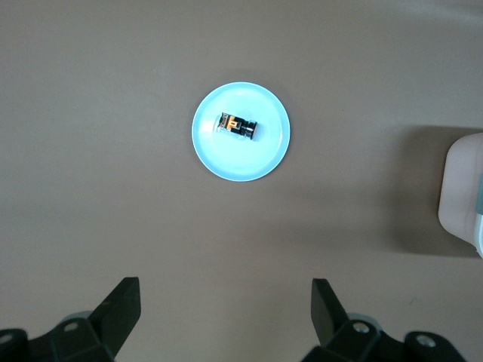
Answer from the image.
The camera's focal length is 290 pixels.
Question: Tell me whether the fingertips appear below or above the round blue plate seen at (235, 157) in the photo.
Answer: below

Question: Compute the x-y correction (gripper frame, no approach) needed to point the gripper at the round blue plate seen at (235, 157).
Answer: 0.006 metres to the left / 0.077 metres up

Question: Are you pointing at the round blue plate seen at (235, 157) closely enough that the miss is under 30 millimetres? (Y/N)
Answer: N

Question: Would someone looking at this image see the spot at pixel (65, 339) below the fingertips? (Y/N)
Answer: Y

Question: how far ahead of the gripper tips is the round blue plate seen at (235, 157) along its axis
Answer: 0.414 metres

